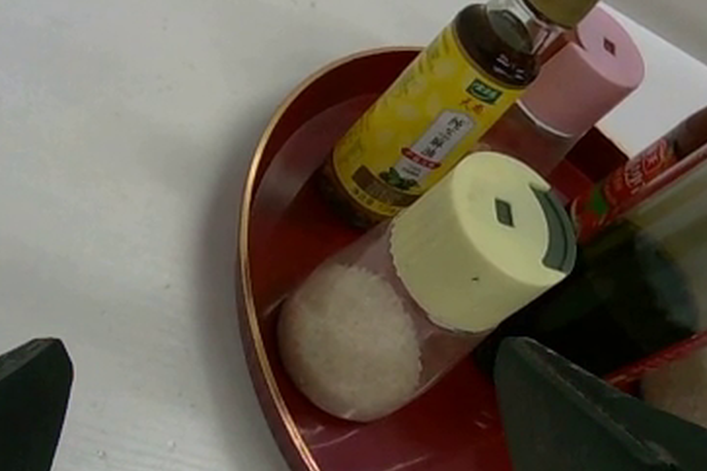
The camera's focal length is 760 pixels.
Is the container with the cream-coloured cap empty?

No, it has a white grainy substance in it.

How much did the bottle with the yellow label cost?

Can't tell from the photo.

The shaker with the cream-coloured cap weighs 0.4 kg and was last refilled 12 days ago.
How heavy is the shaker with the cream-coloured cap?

It weighs 0.4 kg.

Must the end effector translate rightward to align with the pale-capped bottle at 474,240? (yes/no)

yes

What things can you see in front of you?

Round red tray, yellow-labelled bottle, cream-capped shaker, pink-capped shaker, other bottles, white surface

How far does the TCP still need to travel forward to reach the level of the pale-capped bottle at 474,240, in millimetres? Tell me briefly.

Estimated 60 mm.

